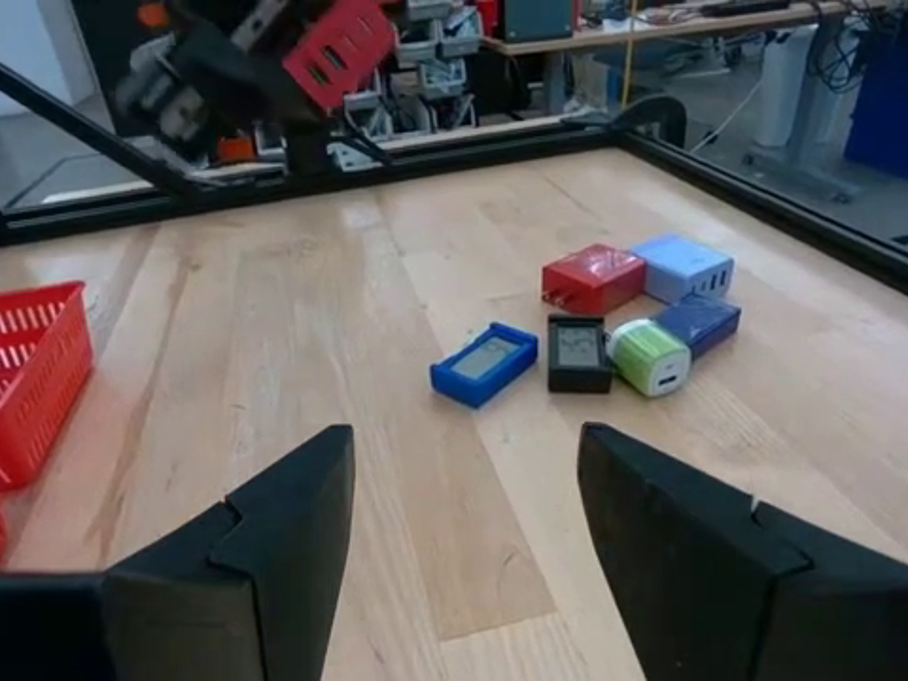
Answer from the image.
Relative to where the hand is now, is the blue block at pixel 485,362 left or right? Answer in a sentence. To reach the blue block at pixel 485,362, the hand has to go right.
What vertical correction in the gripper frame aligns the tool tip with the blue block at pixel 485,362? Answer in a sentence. In the gripper frame, the vertical correction needed to align with the blue block at pixel 485,362 is 0.081 m down.
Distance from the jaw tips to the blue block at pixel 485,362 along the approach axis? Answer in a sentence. Counting only the direction the gripper points, the blue block at pixel 485,362 is ahead of the jaw tips by 0.237 m.
